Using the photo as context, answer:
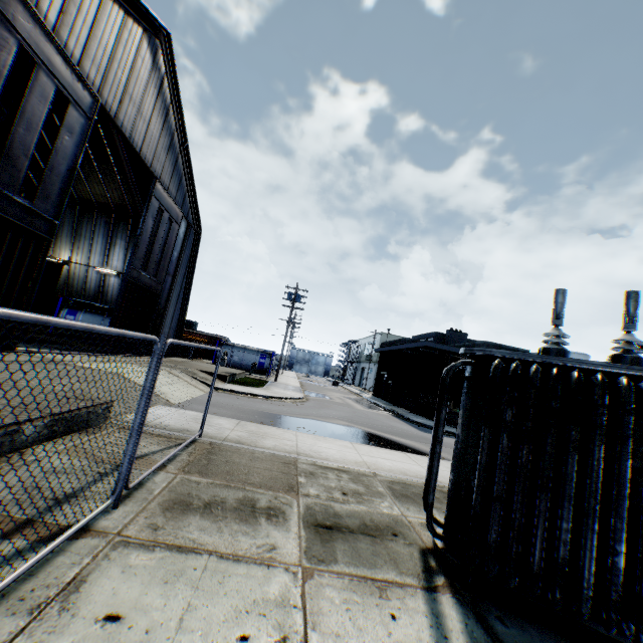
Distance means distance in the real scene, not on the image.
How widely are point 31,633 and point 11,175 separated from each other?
1313 cm

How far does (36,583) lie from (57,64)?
15.3 meters

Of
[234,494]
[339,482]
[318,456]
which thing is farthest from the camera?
[318,456]

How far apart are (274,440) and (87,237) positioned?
27.6 meters

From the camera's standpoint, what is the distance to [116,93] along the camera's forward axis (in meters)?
14.3

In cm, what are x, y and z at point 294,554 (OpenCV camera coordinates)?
(-32, 278, 384)

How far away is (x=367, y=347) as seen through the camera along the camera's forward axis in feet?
205

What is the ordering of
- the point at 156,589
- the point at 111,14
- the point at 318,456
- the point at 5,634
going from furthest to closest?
1. the point at 111,14
2. the point at 318,456
3. the point at 156,589
4. the point at 5,634

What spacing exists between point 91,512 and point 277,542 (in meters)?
2.13

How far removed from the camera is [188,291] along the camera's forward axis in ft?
90.7

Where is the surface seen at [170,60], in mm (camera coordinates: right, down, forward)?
(-8289, -14293, 17625)

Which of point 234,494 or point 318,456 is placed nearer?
point 234,494

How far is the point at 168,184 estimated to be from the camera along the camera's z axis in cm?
2061

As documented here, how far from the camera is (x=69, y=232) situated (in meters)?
26.8

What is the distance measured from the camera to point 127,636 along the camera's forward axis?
238cm

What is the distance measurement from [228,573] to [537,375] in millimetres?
4023

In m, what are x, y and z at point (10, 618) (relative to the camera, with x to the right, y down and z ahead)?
(-2.26, 2.16, 2.34)

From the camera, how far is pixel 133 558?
10.5 ft

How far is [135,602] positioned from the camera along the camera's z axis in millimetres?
2695

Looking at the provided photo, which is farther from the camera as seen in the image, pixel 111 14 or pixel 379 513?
pixel 111 14

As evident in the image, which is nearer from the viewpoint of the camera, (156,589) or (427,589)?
(156,589)

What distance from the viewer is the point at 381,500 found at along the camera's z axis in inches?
241

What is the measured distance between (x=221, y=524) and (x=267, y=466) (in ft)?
8.50
